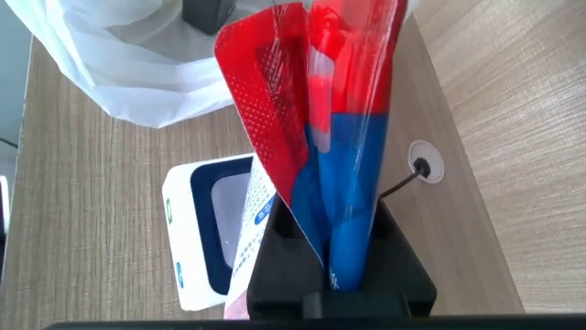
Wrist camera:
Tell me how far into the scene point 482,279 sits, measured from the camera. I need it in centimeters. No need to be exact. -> 34 centimeters
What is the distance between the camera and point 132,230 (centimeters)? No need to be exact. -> 22 centimeters
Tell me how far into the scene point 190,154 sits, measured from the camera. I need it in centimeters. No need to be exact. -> 26 centimeters
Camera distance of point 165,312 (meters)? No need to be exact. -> 0.21 meters
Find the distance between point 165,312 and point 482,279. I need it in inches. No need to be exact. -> 13 inches
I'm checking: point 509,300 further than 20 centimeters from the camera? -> yes
